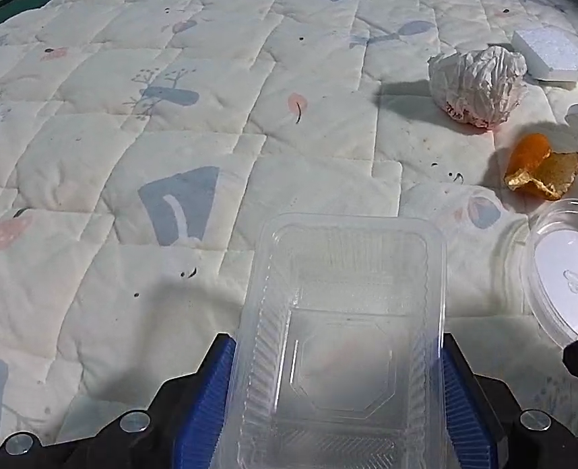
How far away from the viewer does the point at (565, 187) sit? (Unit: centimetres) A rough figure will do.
approximately 20 centimeters
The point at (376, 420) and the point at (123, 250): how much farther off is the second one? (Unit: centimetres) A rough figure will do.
approximately 7 centimeters
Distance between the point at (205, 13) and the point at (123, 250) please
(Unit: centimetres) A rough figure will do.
approximately 24 centimeters
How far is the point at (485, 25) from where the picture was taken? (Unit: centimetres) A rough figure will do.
approximately 34 centimeters
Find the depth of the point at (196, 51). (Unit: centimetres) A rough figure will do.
approximately 28 centimeters
